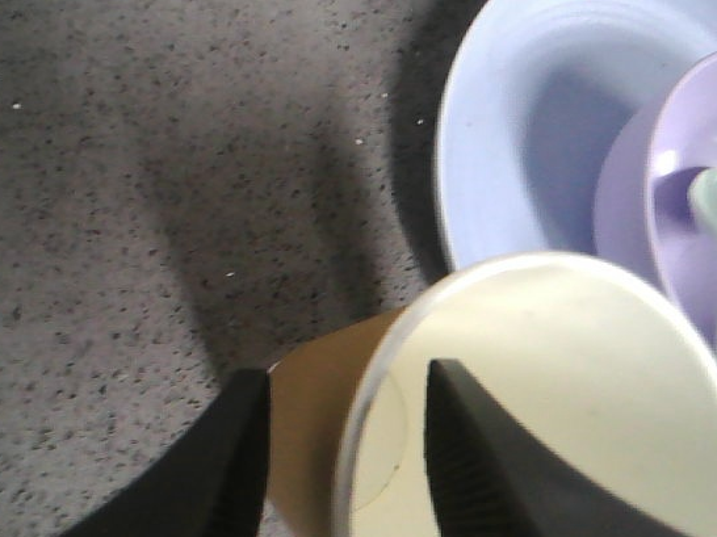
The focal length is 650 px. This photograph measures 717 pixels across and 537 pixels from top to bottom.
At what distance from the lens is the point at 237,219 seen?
0.745 feet

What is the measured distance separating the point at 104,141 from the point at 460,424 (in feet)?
0.542

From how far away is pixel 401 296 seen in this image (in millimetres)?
245

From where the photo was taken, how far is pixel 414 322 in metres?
0.109

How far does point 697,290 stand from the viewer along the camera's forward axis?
0.282 meters

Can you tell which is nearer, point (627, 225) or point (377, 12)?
point (627, 225)

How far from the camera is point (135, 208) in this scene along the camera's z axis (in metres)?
0.215

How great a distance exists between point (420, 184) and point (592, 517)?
0.626 feet

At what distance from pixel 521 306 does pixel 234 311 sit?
109 millimetres

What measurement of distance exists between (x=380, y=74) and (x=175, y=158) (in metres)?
0.087

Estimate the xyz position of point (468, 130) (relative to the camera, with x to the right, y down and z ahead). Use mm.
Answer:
(41, -51, 240)

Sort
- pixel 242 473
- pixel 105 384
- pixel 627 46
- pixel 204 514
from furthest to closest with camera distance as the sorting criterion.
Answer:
pixel 627 46 → pixel 105 384 → pixel 242 473 → pixel 204 514

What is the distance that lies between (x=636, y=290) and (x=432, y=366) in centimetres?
4.7

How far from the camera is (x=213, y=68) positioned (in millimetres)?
231

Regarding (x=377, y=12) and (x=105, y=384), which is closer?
(x=105, y=384)

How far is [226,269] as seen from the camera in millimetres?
224

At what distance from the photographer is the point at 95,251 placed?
0.686 ft

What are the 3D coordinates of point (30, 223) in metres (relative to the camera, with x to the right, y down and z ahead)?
(-0.103, -0.014, 0.203)

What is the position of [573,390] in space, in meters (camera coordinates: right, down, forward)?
(0.050, 0.029, 0.155)

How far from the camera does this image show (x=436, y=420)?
0.116 meters

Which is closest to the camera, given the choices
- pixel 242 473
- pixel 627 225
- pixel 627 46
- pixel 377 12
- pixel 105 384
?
pixel 242 473

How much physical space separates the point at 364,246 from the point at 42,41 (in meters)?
0.129
